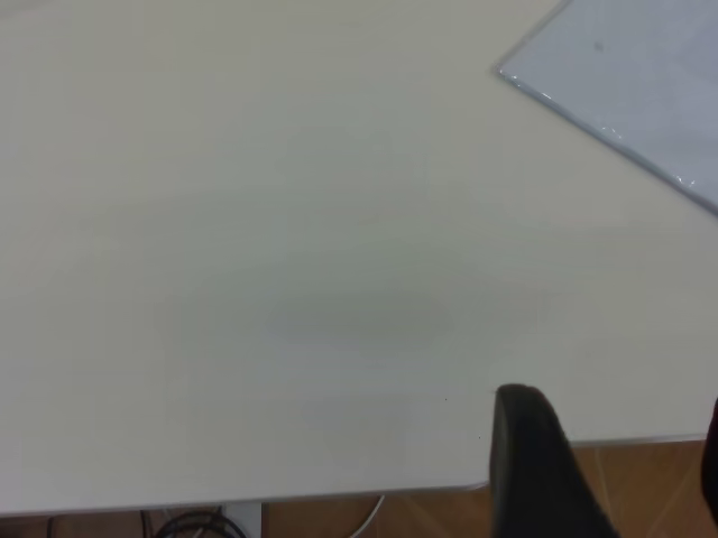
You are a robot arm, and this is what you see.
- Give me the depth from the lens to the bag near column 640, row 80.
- Approximately 587mm.
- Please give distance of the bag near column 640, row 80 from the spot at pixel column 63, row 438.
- Roughly 528mm in a straight line.
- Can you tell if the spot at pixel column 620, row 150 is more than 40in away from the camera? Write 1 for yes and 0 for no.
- 0
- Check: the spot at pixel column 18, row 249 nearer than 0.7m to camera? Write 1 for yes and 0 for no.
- 1
